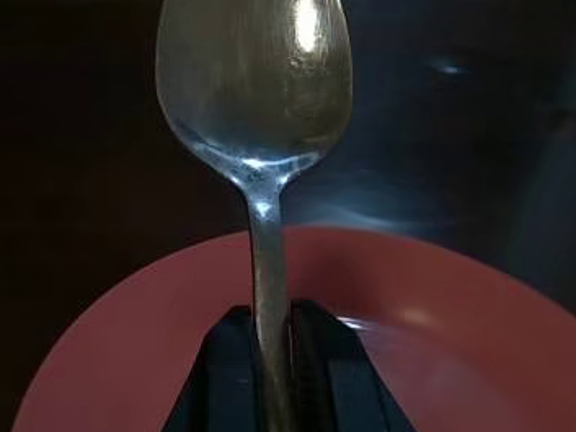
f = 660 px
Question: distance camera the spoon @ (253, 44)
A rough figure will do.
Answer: 13 cm

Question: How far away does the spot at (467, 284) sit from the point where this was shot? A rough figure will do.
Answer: 26 cm

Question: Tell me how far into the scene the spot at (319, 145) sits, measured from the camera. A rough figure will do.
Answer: 13 cm

